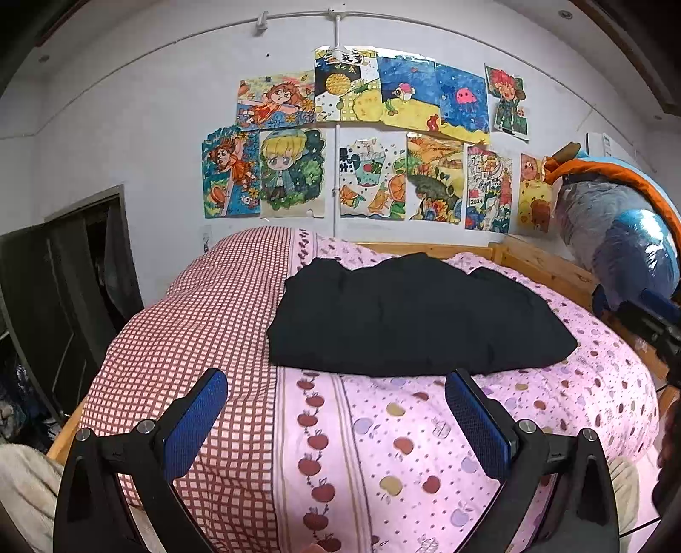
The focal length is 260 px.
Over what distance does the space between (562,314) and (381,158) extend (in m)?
0.811

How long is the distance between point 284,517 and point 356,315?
24.1 cm

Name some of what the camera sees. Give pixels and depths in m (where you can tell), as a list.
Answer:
- dark cabinet (68,297)
- large black garment (408,319): 0.324 m
- red-and-white checked panel (204,323): 0.349 m
- wooden-framed bed (549,265): 0.713 m

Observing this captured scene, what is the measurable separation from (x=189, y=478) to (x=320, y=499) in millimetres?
119

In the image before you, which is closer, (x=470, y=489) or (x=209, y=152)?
(x=470, y=489)

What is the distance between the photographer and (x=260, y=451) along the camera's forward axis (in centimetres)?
19.2

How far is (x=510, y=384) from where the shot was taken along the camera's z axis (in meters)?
0.294

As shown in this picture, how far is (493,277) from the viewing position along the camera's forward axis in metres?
0.523

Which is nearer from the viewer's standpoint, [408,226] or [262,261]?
[262,261]

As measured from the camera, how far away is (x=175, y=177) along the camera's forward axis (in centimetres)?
88.5

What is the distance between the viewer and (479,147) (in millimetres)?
871

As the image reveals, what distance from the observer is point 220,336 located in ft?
1.092

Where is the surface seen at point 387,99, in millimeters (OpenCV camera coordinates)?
(198, -759, 792)

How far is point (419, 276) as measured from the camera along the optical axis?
0.426m

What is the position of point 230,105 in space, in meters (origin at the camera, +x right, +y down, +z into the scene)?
(-0.422, -0.760, 0.777)

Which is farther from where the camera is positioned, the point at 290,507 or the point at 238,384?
the point at 238,384

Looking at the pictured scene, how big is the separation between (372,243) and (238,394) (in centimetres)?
81.3

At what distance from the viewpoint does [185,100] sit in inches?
29.17
